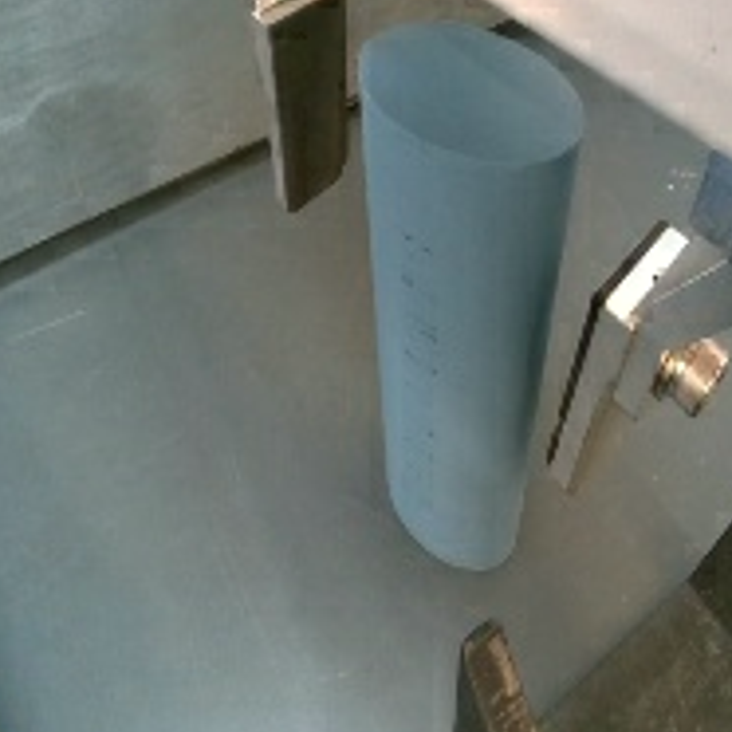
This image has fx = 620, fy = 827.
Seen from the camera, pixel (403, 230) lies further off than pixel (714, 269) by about 2cm.
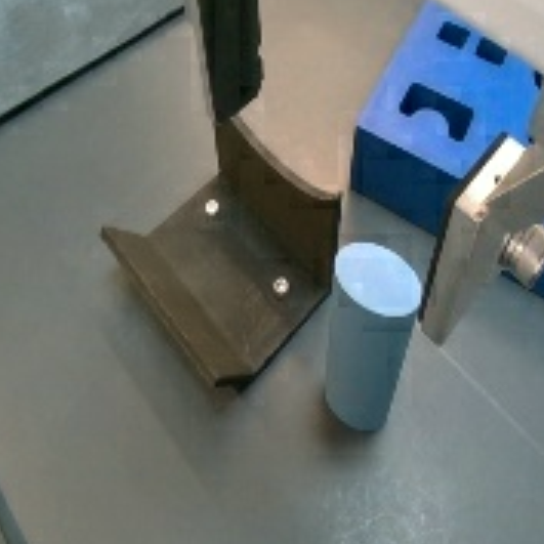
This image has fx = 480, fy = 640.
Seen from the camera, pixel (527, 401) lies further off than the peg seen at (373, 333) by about 7cm.
